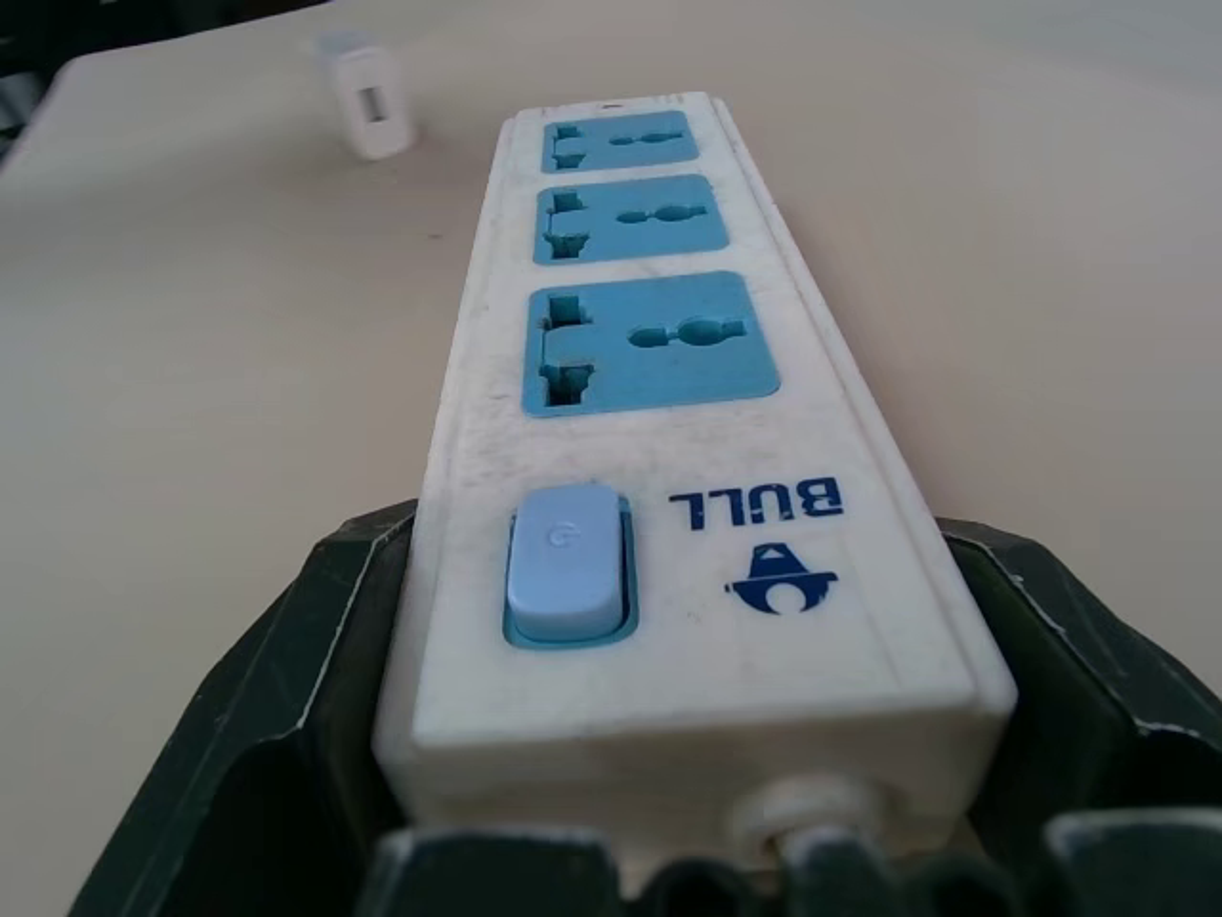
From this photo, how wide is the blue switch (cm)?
1.0 cm.
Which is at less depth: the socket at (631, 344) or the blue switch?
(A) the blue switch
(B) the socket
A
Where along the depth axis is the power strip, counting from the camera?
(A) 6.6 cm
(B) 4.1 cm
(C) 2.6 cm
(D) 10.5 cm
A
